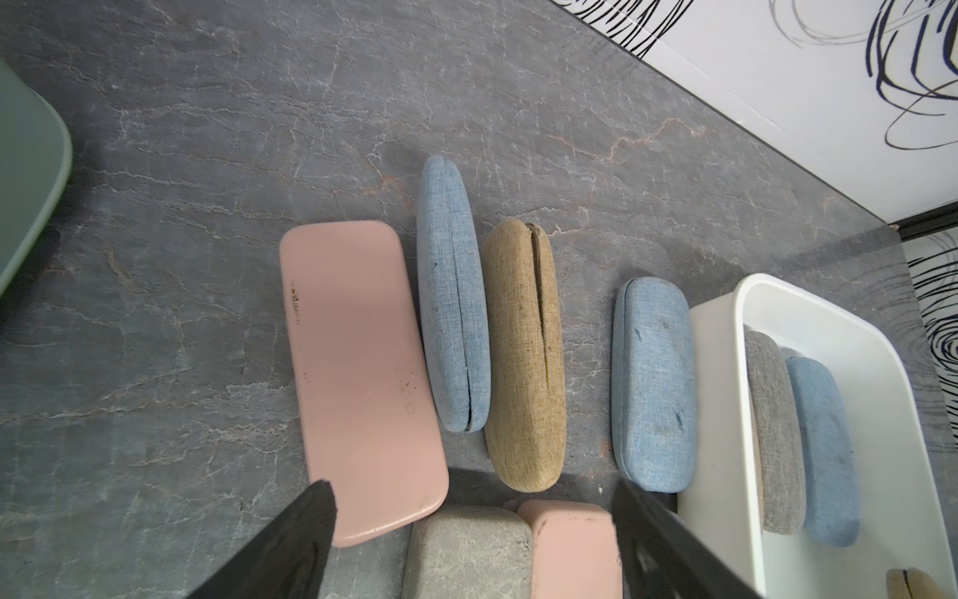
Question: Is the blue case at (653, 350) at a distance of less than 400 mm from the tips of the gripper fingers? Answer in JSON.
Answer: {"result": true}

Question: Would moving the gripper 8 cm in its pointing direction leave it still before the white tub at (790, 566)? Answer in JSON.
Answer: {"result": true}

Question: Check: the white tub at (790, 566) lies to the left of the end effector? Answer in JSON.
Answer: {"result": false}

